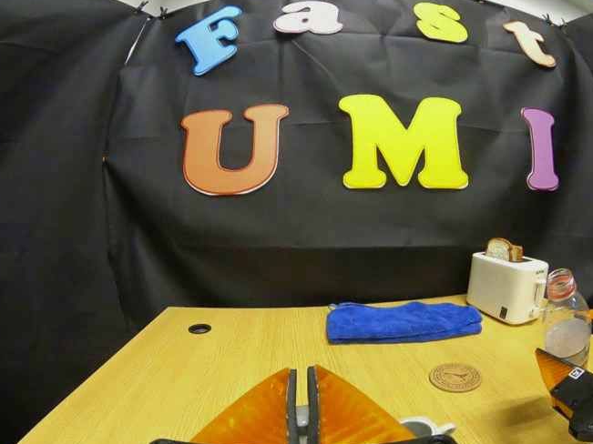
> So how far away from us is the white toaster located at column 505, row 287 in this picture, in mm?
503 mm.
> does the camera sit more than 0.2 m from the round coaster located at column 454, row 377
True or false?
True.
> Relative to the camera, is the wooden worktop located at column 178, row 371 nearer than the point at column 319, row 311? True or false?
True.
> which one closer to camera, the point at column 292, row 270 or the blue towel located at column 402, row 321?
The blue towel located at column 402, row 321.
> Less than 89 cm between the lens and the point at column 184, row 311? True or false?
True.
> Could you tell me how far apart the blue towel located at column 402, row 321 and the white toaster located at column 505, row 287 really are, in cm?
25.6 cm.
